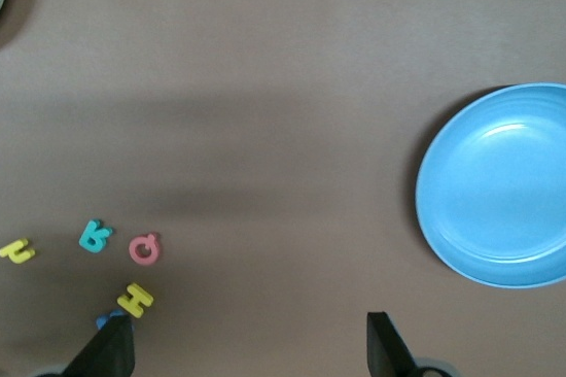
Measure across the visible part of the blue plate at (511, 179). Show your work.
True size: about 19.5 cm
Edge pixels: (509, 87), (509, 286)
Size in the image = 286 - 87 = 199 px
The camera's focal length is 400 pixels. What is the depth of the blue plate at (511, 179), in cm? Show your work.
Distance from the camera = focal length * true size / size in the image = 400 * 19.5 / 199 = 39.2 cm
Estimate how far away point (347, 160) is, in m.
0.399
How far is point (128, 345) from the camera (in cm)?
14.6
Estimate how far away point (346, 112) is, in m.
0.389
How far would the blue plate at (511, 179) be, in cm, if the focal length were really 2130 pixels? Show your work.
Distance from the camera = focal length * true size / size in the image = 2130 * 19.5 / 199 = 208.7 cm
